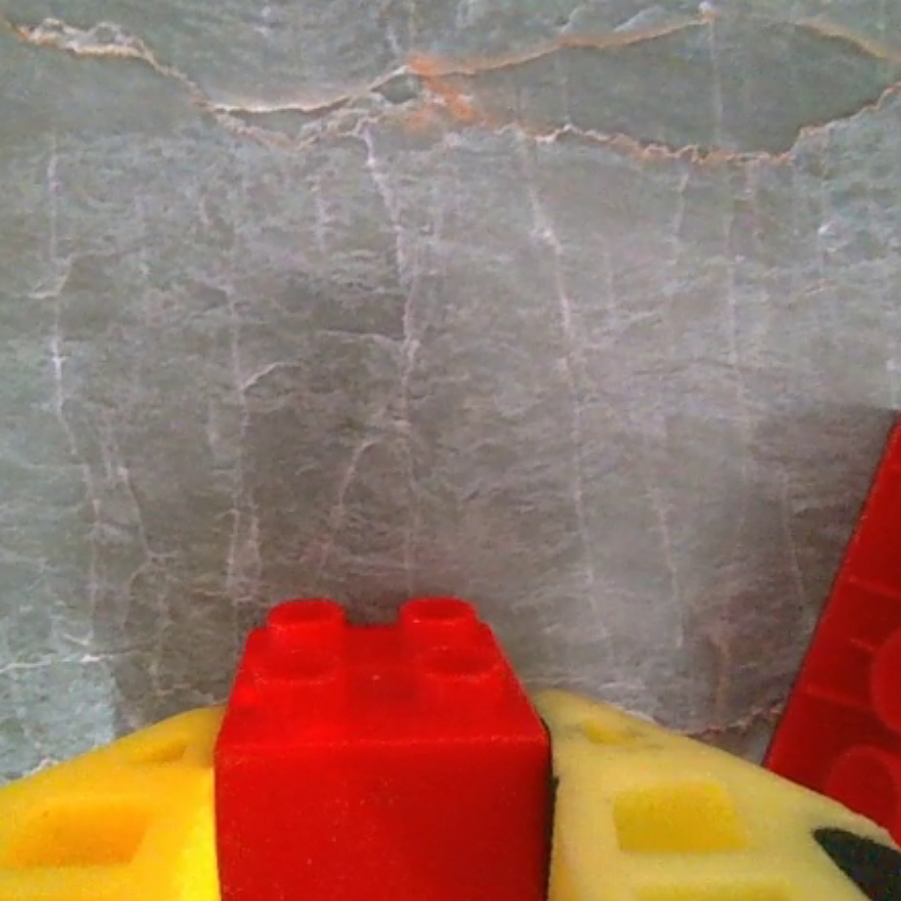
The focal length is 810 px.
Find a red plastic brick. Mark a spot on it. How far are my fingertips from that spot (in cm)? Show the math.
Where the fingertips would meet: at (393, 742), depth ≈ 9.4 cm
Red plastic brick: at (381, 750), depth ≈ 7.3 cm
Forward = object depth − fingertip depth = 7.3 − 9.4 = -2.1 cm
Right of the fingertips ≈ -0.1 cm
Down from the fingertips ≈ -0.7 cm
Total distance = √(forward² + right² + down²) = √((-2.1)² + (-0.1)² + (-0.7)²) = 2.2 cm
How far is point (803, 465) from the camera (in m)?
0.107
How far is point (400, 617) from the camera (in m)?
0.097
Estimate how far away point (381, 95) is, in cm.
9.8
